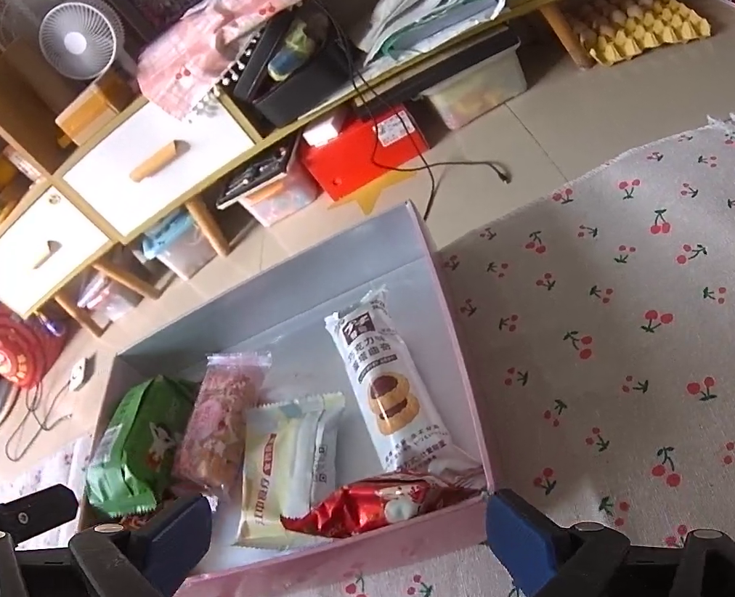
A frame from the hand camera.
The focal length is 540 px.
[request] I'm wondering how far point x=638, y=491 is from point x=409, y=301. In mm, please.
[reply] about 177 mm
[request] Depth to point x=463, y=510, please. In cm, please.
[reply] about 18.5 cm
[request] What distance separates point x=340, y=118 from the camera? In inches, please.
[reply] about 39.5 in
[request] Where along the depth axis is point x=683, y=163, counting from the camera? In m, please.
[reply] about 0.281 m
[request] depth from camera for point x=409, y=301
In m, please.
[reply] about 0.328 m
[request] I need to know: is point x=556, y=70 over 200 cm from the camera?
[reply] no
